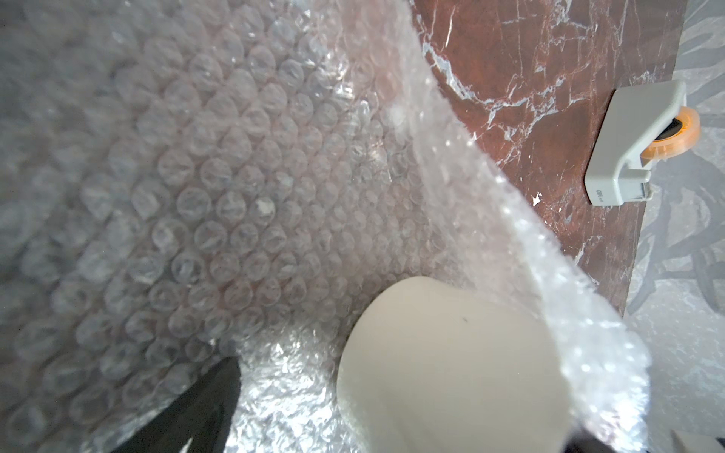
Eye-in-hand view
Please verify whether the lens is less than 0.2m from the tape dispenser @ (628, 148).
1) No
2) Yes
1) No
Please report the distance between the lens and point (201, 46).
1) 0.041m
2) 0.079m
2) 0.079m
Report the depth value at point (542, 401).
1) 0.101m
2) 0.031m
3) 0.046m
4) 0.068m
4) 0.068m
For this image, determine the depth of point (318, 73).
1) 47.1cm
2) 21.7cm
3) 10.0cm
3) 10.0cm
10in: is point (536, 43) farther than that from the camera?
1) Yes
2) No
2) No
